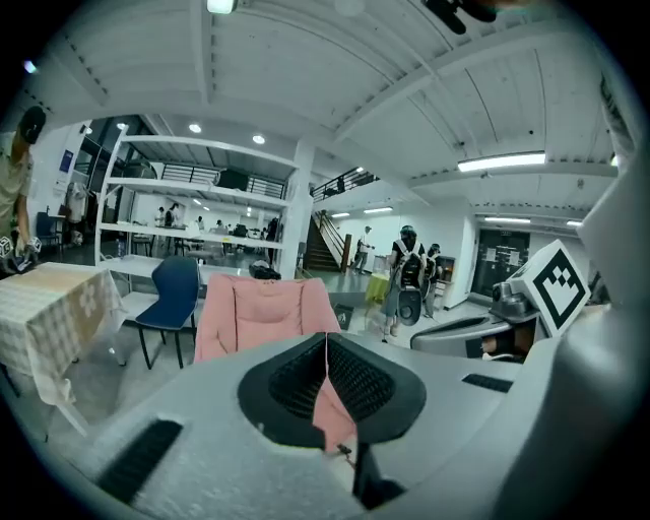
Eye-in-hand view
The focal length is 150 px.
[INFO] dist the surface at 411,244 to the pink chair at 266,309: 1.8 metres
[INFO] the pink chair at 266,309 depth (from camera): 0.7 metres
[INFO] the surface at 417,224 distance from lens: 3.7 metres
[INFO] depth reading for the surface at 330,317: 0.8 metres
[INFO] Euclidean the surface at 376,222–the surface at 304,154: 3.4 metres
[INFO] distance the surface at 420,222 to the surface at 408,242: 2.5 metres
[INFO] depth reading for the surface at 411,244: 1.8 metres
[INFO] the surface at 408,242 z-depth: 1.8 metres
